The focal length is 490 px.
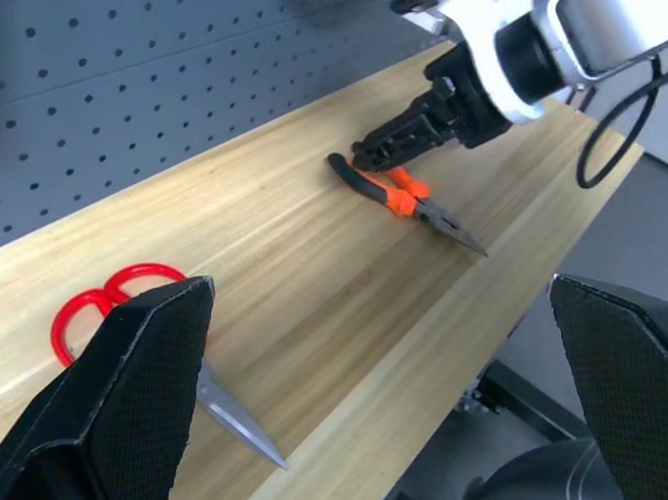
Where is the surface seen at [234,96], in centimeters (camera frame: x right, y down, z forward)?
(-8.8, -13.5, 42.6)

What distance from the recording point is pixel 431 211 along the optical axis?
0.41 m

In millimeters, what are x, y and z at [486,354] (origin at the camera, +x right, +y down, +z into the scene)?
(107, 74, 344)

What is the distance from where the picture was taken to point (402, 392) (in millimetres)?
314

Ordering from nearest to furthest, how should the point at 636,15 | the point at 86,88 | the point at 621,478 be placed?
the point at 621,478
the point at 636,15
the point at 86,88

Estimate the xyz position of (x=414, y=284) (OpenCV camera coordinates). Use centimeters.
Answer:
(6.1, 2.7, 37.3)

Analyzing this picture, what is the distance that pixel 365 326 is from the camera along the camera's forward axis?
1.123 feet

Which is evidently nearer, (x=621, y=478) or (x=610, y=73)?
(x=621, y=478)

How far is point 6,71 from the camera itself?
0.28 meters

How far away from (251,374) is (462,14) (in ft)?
0.83

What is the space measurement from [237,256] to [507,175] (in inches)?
11.13

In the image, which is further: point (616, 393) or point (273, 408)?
point (273, 408)

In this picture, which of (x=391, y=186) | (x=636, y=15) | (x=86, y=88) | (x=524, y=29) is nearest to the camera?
(x=636, y=15)

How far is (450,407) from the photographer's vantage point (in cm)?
31.4

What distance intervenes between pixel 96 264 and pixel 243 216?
0.11 metres

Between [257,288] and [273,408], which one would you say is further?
[257,288]

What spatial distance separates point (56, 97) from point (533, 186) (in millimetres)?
412

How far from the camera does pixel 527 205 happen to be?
0.46m

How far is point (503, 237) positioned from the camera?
42.3 cm

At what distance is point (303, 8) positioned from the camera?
42.4 centimetres

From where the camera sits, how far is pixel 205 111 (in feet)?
1.34

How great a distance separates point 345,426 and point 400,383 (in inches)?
1.86

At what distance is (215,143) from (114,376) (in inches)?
15.65
